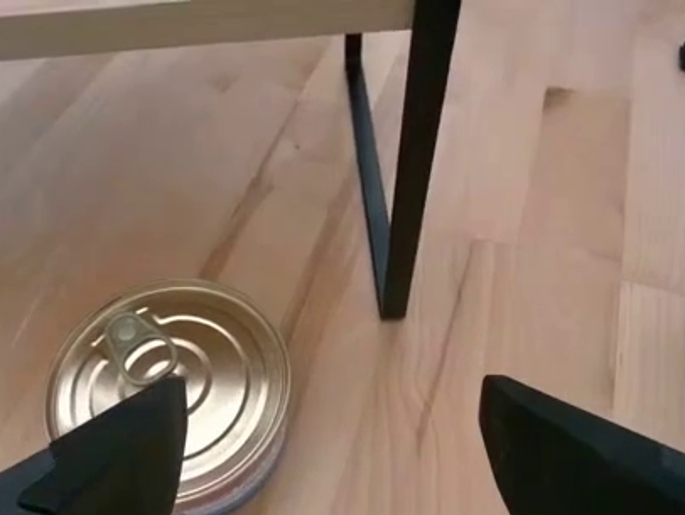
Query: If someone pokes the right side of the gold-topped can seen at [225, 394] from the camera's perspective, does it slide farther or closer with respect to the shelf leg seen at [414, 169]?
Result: farther
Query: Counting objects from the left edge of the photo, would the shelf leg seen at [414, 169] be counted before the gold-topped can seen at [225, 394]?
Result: no
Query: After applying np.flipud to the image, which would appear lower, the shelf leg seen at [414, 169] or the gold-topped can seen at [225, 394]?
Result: the shelf leg
